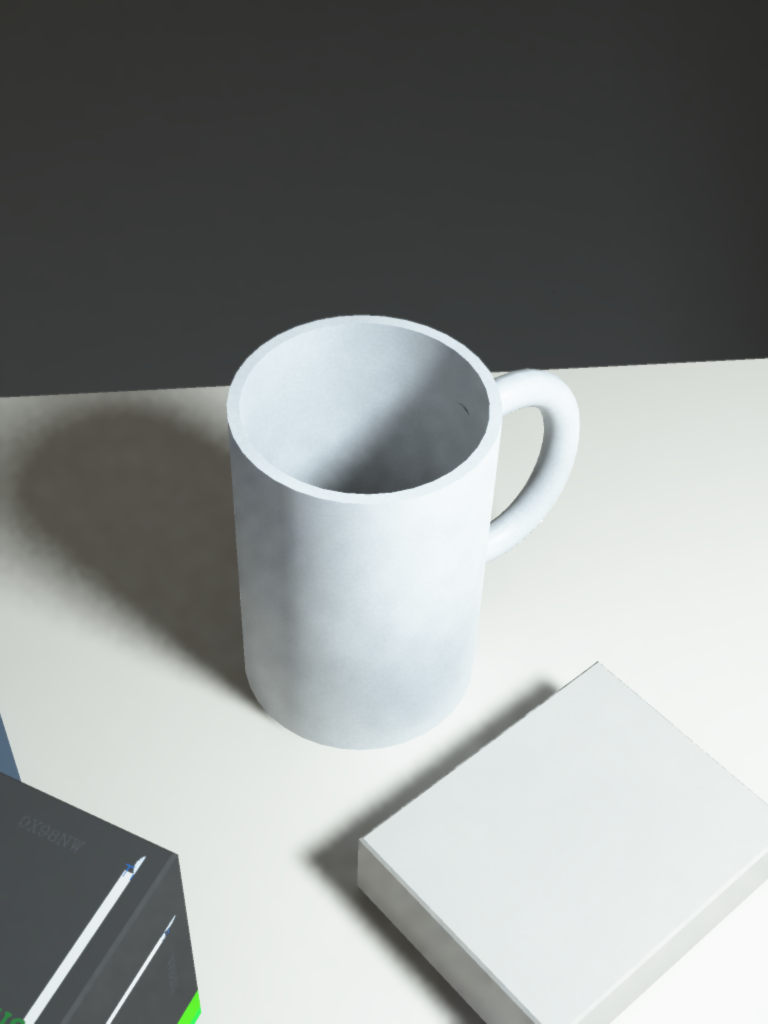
Query: what is distance of the mug at (384, 564) to the camera
Use mm.
Result: 347 millimetres.
Query: Quick one: depth of the spot at pixel (273, 546)? Use mm.
Result: Its depth is about 354 millimetres.
Query: How much is the distance from the mug at (384, 564) to the spot at pixel (396, 297)? Use mm.
Result: Around 1232 millimetres.
Query: In three-dimensional space, how far apart are the spot at pixel (68, 917) and the spot at pixel (148, 911)? Use mm.
Result: roughly 16 millimetres
